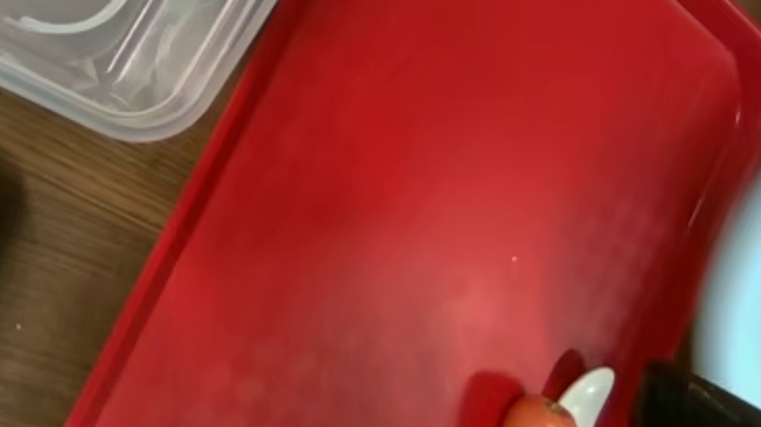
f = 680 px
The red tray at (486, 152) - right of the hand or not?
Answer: Yes
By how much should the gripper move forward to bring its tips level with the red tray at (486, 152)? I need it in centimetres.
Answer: That'd be 22 cm.
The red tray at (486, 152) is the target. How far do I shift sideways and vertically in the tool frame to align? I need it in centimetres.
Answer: Shift 9 cm right and 7 cm down.
